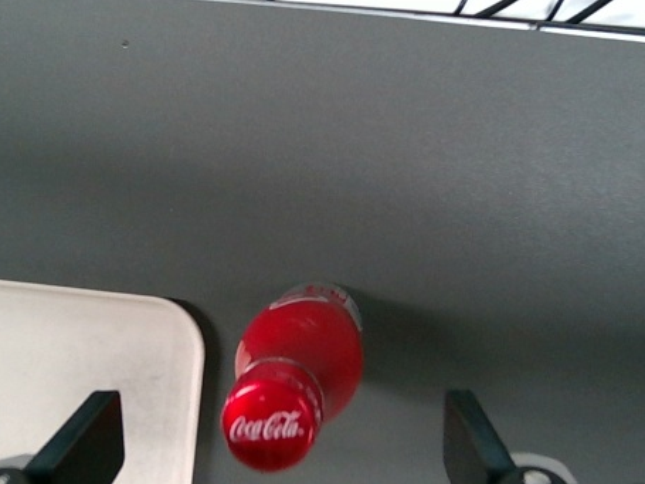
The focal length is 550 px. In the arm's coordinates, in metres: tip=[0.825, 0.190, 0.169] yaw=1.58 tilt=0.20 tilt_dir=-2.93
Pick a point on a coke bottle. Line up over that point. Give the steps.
Coke bottle: pixel (292, 376)
Spot straight below the gripper: (281, 391)
Offset right in the picture ≈ 0.003 m
Offset up in the picture ≈ 0.003 m
Picture right, in the arm's axes = (cos(yaw), sin(yaw)) = (cos(1.58), sin(1.58)) = (-0.009, 1.000)
Picture up, in the arm's axes = (-sin(yaw), cos(yaw)) = (-1.000, -0.009)
Move = offset right * picture right + offset up * picture up = 0.003 * (-0.009, 1.000) + 0.003 * (-1.000, -0.009) = (-0.003, 0.003) m
Target = tip + move = (0.825, 0.190) + (-0.003, 0.003) = (0.822, 0.193) m
Length of the move = sqrt((-0.003)^2 + 0.003^2) = 0.004 m
Already lined up (within 0.02 m)? 0.004 < 0.02, so yes
